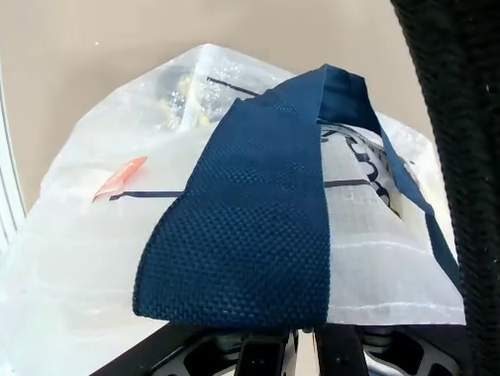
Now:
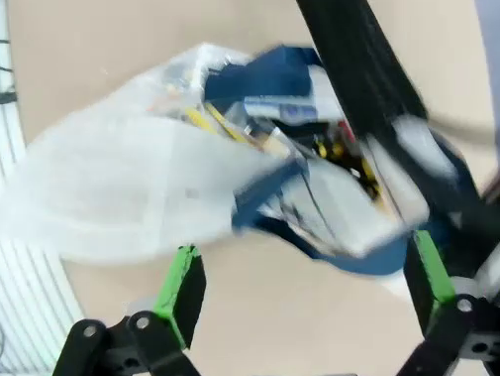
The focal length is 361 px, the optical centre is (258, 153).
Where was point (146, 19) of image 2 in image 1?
out of view
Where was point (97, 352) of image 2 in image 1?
on the gripper
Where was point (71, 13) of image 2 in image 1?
out of view
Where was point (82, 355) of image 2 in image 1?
on the gripper
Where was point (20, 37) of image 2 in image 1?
out of view
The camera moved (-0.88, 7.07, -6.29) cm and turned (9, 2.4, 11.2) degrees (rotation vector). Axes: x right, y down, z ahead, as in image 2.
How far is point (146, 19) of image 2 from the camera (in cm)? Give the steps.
Same point in image 1: out of view, so can't triangulate
Depth by eye ≈ 36.9 cm
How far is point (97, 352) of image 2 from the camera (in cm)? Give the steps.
Same point in image 1: it moves with the camera, so can't triangulate
Depth by eye ≈ 8.2 cm
